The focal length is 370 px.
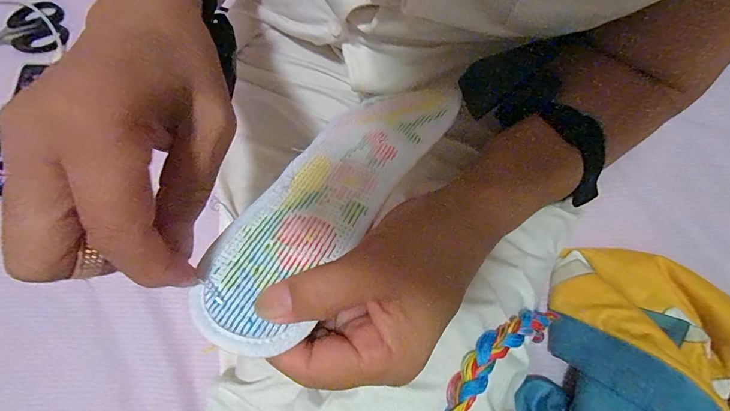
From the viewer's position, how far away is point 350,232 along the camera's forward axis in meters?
0.177

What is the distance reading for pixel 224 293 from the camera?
15.6cm

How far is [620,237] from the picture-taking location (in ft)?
1.835

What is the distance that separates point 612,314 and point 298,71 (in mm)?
344

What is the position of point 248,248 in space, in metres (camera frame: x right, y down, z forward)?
(-0.054, 0.020, 0.169)

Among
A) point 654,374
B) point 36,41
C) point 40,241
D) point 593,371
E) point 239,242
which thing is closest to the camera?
point 40,241

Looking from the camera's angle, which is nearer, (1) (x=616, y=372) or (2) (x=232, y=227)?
(2) (x=232, y=227)

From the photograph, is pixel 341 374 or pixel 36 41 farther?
pixel 36 41

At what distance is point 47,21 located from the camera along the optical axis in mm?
460

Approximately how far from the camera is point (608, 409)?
27.5 centimetres

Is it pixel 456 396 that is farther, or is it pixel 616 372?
pixel 616 372

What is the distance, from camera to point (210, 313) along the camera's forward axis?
0.151 metres

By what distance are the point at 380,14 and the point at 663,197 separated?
0.554 meters

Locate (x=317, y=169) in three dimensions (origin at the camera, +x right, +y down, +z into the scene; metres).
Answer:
(-0.026, -0.020, 0.198)

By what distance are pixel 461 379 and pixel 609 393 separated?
0.559ft

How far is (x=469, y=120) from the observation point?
0.762 ft

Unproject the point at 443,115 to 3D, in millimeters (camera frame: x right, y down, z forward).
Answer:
(49, -56, 226)

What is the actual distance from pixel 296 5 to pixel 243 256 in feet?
0.732

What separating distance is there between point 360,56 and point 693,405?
346mm

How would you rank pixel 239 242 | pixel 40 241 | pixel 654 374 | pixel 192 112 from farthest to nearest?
pixel 654 374
pixel 239 242
pixel 192 112
pixel 40 241

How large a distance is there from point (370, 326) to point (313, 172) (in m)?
0.086

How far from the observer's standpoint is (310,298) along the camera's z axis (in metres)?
0.143

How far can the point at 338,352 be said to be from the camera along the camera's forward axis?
154mm
